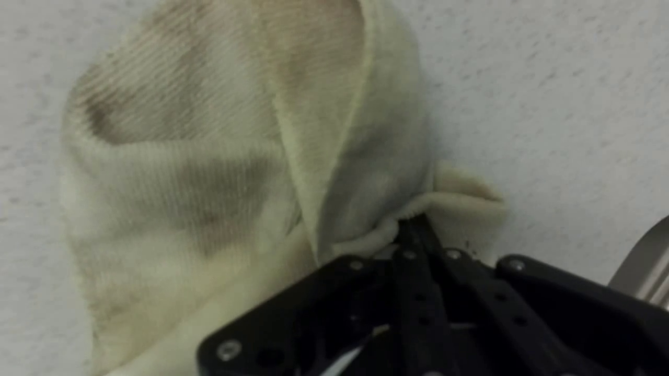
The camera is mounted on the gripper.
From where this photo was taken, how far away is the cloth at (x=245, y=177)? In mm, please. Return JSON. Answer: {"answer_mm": 148}
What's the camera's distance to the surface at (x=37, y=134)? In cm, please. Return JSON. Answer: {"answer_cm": 12.9}
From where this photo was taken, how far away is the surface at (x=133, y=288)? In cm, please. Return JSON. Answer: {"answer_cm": 15.4}
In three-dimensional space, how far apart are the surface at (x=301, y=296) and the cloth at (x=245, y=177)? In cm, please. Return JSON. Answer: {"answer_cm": 6.0}
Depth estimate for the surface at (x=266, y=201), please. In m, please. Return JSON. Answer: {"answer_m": 0.154}
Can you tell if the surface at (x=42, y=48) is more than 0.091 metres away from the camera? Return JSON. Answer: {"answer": true}
